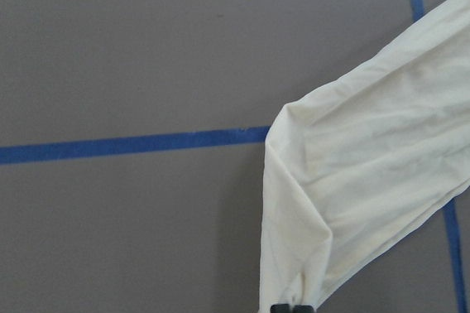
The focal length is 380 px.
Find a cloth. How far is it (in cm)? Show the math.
Position in the image: (372, 151)
Edge pixels: (347, 74), (446, 201)
Apparent span = sqrt((446 - 347)^2 + (201 - 74)^2) = 161 px
Physical span ≈ 11.4 cm
Depth = focal length * physical span / apparent span = 380 * 11.4 / 161 = 26.9 cm
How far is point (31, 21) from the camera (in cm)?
22.4
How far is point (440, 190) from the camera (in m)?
0.266
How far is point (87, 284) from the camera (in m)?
0.215
